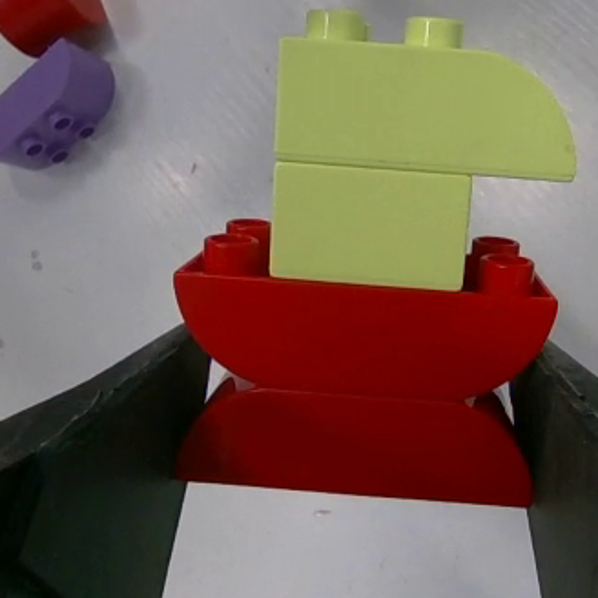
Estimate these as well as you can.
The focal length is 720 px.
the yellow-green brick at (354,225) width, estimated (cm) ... 1.8
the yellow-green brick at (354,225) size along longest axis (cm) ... 3.0
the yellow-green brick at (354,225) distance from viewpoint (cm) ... 11.0
